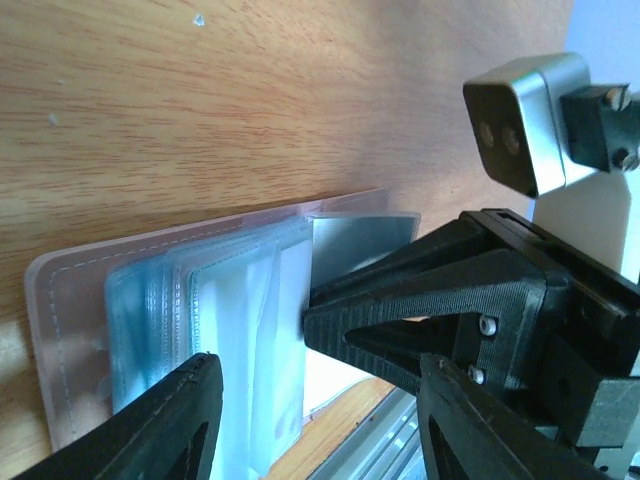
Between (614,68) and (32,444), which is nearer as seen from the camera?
(32,444)

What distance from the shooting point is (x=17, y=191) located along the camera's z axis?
3.00 inches

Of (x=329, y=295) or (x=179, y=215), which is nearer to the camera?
(x=179, y=215)

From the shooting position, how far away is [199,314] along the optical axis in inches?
4.00

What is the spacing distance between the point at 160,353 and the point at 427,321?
0.371ft

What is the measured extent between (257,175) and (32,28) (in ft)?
0.222

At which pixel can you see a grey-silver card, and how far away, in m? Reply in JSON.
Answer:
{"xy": [360, 238], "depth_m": 0.163}

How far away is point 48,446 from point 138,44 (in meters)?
0.096

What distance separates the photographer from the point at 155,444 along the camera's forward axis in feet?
0.214

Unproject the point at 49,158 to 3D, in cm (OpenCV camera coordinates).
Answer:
(-5.5, -1.6, 7.9)

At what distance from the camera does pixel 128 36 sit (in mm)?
86

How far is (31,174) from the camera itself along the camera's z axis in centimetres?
7.7

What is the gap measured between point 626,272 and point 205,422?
134 mm

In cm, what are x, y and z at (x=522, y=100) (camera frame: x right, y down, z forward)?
(6.1, -4.1, 11.5)

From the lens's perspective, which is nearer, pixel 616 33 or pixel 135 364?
pixel 135 364

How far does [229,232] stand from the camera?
12.0cm

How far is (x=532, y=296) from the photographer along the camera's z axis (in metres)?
0.119

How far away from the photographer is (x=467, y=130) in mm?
292
